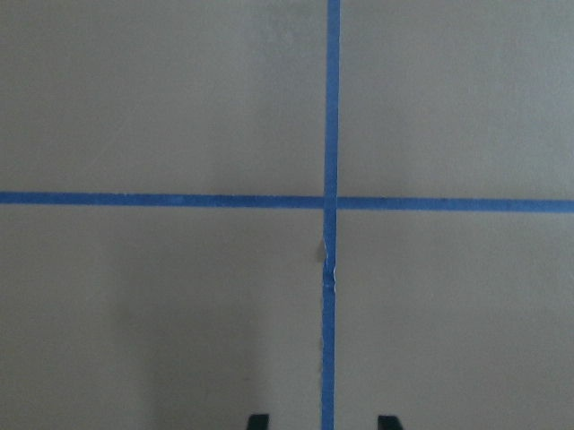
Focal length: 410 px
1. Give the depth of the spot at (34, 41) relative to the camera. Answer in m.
About 0.336 m from the camera.
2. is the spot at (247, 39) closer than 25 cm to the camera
No.
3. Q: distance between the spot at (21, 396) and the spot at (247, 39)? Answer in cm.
Around 33.5 cm, point to point.
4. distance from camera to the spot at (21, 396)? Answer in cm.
It's roughly 32.5 cm from the lens.
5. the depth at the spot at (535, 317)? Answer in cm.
Its depth is about 32.2 cm.
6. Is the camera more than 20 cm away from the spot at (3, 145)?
Yes.
